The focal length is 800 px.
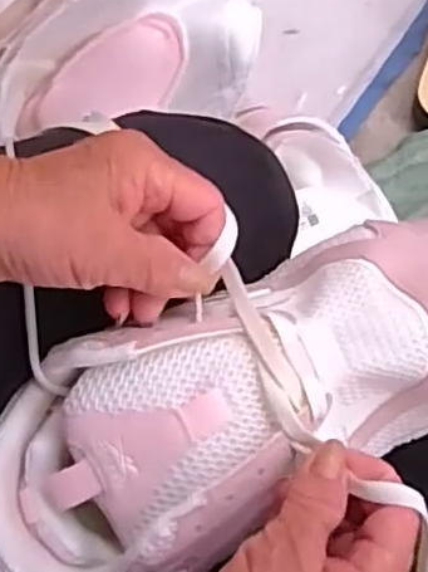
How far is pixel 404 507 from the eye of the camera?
314 mm

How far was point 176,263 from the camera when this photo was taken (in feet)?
1.079

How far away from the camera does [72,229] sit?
0.967ft

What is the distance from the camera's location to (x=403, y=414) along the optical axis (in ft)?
1.217

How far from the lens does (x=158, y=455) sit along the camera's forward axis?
344 millimetres

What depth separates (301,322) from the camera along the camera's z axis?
0.355 metres

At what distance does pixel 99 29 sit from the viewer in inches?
21.17

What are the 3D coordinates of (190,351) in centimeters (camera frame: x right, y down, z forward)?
(-1.0, 2.8, 35.0)

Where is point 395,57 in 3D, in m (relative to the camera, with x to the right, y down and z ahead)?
(0.187, -0.235, 0.802)

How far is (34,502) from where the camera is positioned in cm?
36.9

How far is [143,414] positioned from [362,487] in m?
0.095

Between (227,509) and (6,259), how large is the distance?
0.135m

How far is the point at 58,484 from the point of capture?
0.352 meters

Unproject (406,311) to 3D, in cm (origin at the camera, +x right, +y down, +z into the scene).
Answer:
(8.6, 1.1, 35.5)
